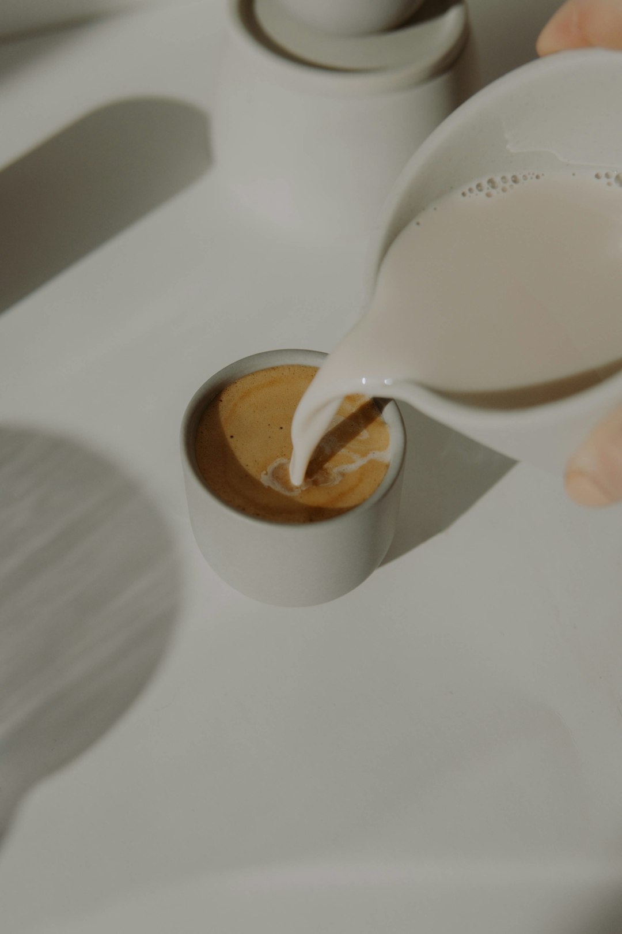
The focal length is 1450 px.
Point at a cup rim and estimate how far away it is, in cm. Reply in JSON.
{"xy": [266, 363], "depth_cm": 45.6}
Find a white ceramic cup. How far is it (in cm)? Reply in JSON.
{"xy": [287, 545], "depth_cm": 41.0}
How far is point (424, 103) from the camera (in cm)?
49.7
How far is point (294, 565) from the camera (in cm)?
42.0
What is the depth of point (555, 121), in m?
0.41
